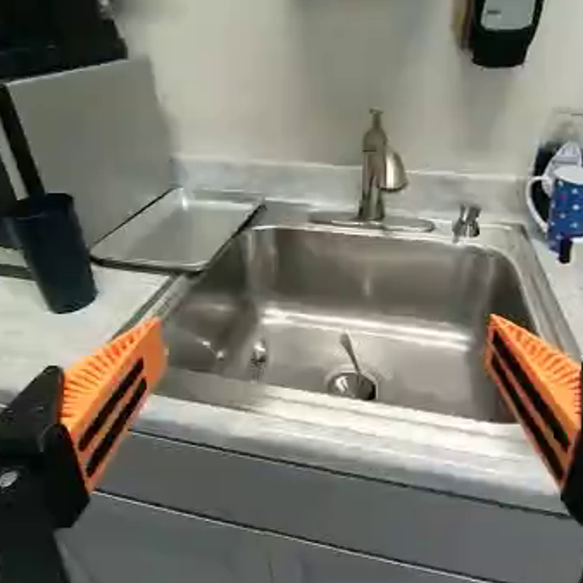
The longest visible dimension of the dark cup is 17.9 centimetres.
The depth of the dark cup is 55.1 centimetres.
